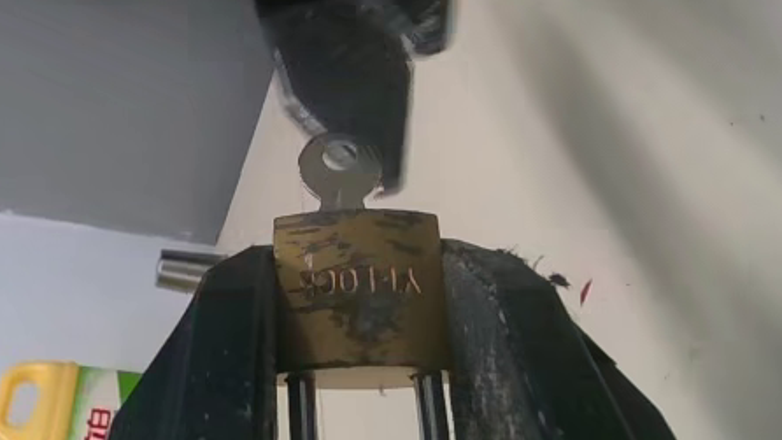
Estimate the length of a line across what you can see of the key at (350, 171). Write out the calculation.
True size ≈ 1.3 cm
Endpoints: (300, 171), (381, 171)
Size in pixels = 381 − 300 = 81 px
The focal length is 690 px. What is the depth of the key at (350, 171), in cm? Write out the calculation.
Distance from the camera = focal length × true size / size in pixels = 690 × 1.3 / 81 = 11.1 cm
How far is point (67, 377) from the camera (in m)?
0.635
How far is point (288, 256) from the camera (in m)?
0.093
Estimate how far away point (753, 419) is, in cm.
12.7
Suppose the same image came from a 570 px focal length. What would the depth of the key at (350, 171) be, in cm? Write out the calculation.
Distance from the camera = focal length × true size / size in pixels = 570 × 1.3 / 81 = 9.1 cm
